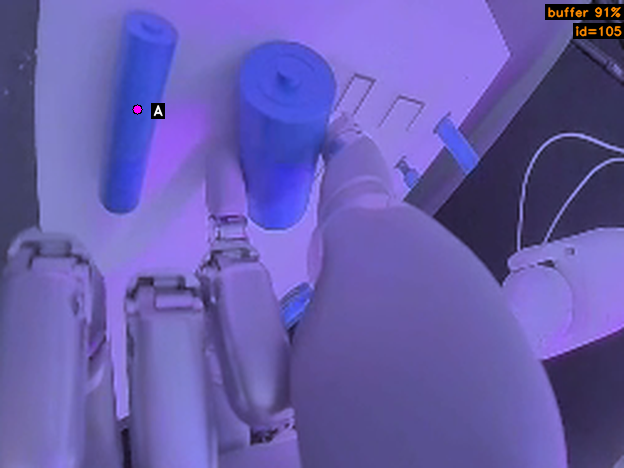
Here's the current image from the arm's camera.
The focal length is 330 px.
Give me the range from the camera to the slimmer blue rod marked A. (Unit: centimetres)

7.6 cm

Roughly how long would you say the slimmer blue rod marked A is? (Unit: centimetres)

4.8 cm

